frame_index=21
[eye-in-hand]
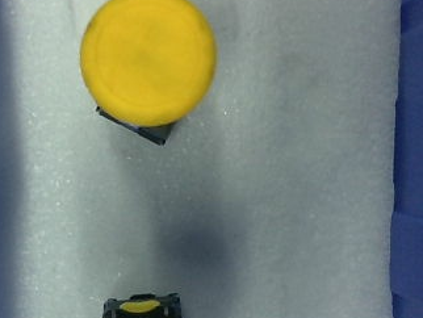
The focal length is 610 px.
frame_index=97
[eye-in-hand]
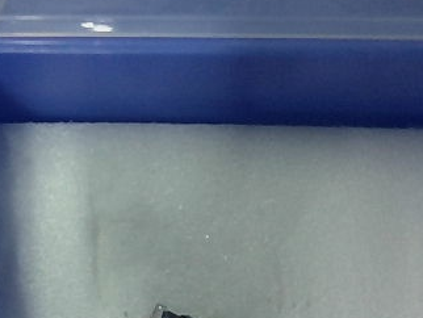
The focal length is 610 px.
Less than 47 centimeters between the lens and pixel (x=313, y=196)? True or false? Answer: true
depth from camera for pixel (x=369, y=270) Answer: 24.1 centimeters
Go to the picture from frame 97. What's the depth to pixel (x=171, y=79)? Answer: 20.9 centimeters
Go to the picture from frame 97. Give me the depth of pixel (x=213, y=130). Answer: 23.9 centimeters
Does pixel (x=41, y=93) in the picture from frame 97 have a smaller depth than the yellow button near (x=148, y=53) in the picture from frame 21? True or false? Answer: false
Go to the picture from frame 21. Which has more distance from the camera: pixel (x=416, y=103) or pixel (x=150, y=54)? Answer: pixel (x=416, y=103)
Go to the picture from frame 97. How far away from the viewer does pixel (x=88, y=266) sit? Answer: 23.4 centimeters
